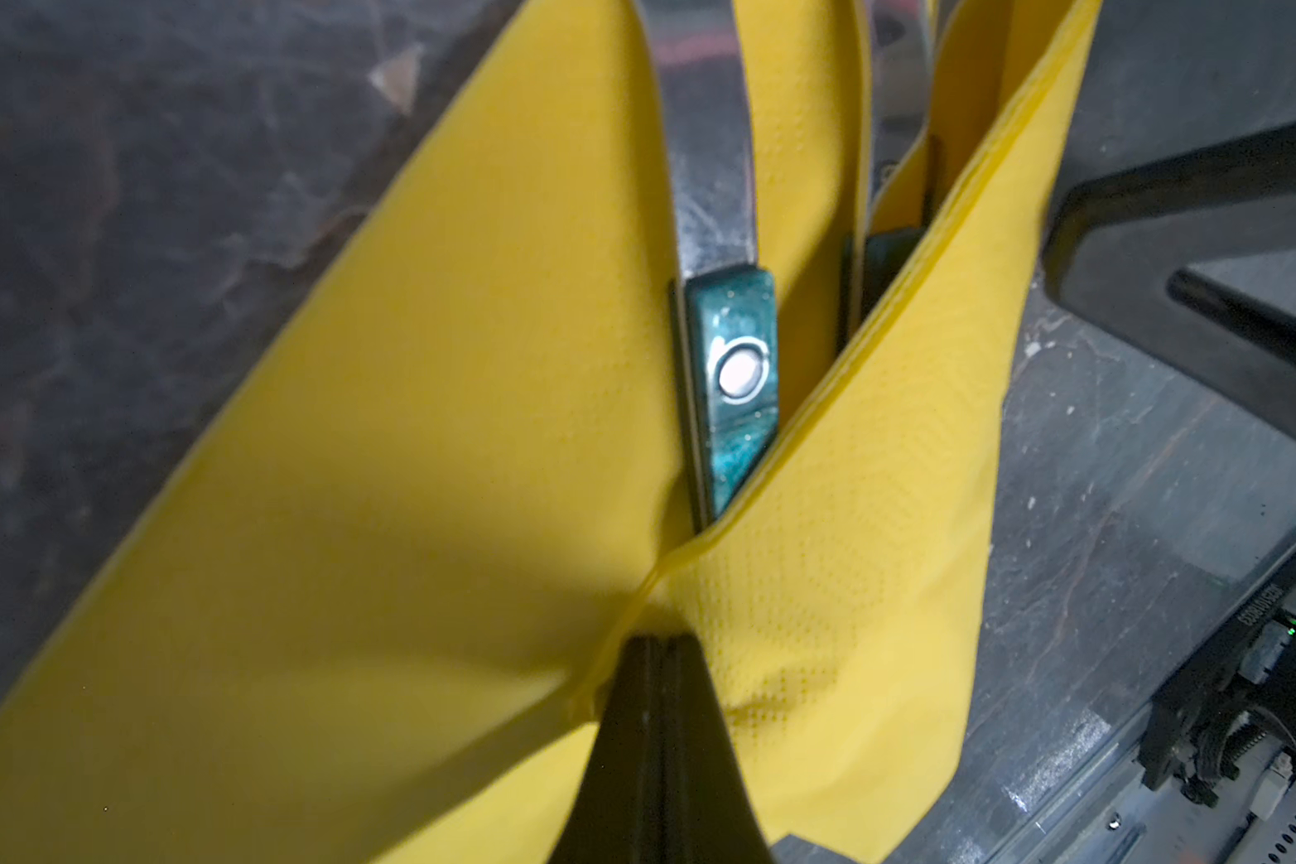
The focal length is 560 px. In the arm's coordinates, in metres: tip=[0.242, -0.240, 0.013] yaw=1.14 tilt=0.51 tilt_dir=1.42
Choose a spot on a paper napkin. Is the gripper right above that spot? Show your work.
Paper napkin: at (387, 477)
Where the gripper would land: (654, 674)
Offset right in the picture: about -0.036 m
Offset up in the picture: about 0.044 m
Picture right, in the arm's axes = (cos(yaw), sin(yaw)) = (cos(1.14), sin(1.14)) = (0.418, 0.909)
Picture up, in the arm's axes = (-sin(yaw), cos(yaw)) = (-0.909, 0.418)
Move = offset right * picture right + offset up * picture up = -0.036 * (0.418, 0.909) + 0.044 * (-0.909, 0.418) = (-0.055, -0.014) m
Goal = tip + move = (0.242, -0.240) + (-0.055, -0.014) = (0.187, -0.254) m
Length of the move = sqrt((-0.055)^2 + (-0.014)^2) = 0.057 m
Lined up (within 0.02 m)? 0.057 >= 0.02, so no
